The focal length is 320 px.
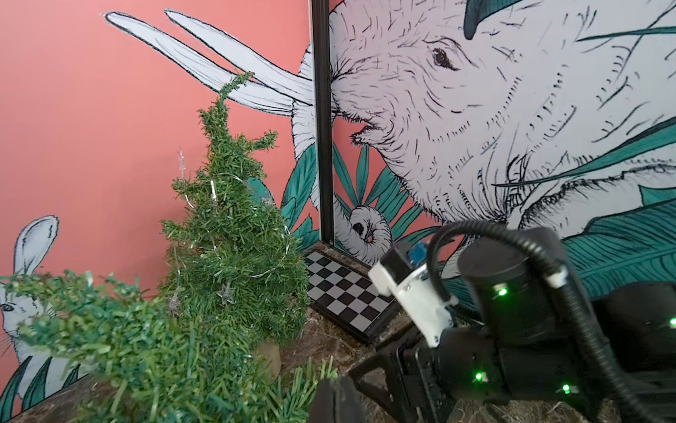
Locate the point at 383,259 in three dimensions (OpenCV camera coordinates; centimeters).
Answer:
(4.5, 4.5, 31.7)

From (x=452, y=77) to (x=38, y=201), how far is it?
28.49 inches

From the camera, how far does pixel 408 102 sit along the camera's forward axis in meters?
0.672

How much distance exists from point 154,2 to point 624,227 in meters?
0.831

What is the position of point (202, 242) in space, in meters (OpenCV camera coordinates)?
(-0.188, 0.040, 0.435)

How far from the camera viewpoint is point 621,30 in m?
0.418

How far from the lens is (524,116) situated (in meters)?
0.528

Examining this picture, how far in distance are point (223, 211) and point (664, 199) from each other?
607mm

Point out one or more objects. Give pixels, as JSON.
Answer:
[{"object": "string light", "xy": [227, 292]}]

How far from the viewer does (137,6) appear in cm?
52.1

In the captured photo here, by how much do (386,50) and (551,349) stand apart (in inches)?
24.00

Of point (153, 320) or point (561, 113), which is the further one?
point (561, 113)

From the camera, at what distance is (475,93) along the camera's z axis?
0.571 metres

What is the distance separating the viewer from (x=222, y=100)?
39.0 cm

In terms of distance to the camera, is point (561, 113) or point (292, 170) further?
point (292, 170)

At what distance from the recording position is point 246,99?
0.703 m

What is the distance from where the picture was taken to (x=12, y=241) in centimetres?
47.6

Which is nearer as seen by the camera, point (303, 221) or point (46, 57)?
point (46, 57)
